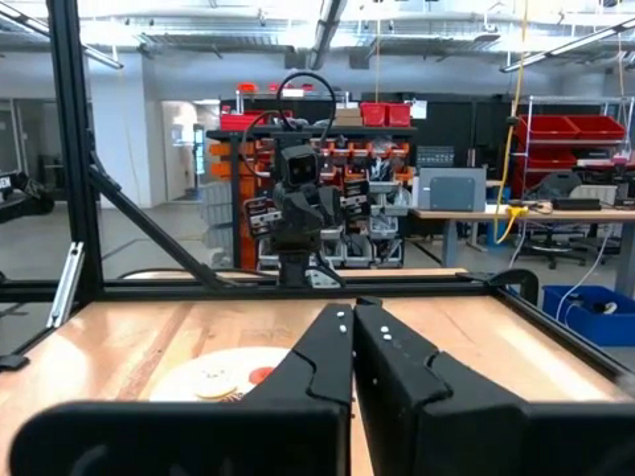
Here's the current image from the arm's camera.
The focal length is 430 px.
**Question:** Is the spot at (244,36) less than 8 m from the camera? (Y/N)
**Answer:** Y

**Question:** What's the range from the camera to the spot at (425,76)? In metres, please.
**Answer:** 4.85 m

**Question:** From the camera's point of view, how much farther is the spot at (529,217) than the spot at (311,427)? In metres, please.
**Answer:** 2.20 m

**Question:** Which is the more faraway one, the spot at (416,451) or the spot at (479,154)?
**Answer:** the spot at (479,154)

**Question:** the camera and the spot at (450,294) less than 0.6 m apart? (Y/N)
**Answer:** N

